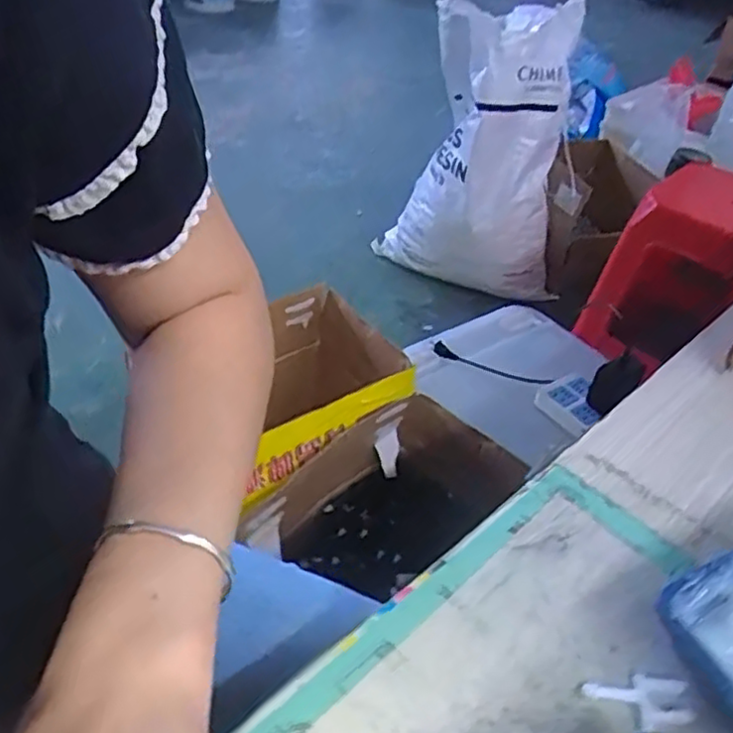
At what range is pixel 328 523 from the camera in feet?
2.687

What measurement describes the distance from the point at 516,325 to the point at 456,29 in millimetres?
671

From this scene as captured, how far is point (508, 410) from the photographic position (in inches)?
40.98

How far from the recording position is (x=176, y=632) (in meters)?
0.223

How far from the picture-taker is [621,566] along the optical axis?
336 mm

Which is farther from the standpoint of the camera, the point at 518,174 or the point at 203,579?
the point at 518,174

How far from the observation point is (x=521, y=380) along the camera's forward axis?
3.351 feet

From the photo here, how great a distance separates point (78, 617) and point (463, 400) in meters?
0.918

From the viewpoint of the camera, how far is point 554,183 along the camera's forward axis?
1.660 meters

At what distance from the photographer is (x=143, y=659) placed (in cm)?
21.1

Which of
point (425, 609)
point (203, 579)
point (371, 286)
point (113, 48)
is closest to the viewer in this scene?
point (113, 48)

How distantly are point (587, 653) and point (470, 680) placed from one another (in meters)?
0.056

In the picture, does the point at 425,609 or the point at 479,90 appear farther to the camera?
the point at 479,90

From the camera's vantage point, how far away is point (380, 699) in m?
0.277

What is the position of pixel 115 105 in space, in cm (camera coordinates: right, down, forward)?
(-7.9, -8.3, 21.4)

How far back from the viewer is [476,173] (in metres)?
1.609

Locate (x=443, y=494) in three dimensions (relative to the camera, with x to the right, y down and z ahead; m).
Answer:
(0.095, 0.158, 0.844)

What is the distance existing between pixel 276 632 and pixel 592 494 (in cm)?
18.9

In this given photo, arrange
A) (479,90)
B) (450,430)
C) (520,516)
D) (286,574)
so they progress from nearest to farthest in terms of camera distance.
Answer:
(520,516)
(286,574)
(450,430)
(479,90)

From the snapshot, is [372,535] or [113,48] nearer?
[113,48]

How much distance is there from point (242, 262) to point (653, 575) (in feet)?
0.838

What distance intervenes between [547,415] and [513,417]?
2.38 inches

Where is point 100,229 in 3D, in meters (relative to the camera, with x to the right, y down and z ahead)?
(-0.098, -0.051, 0.250)
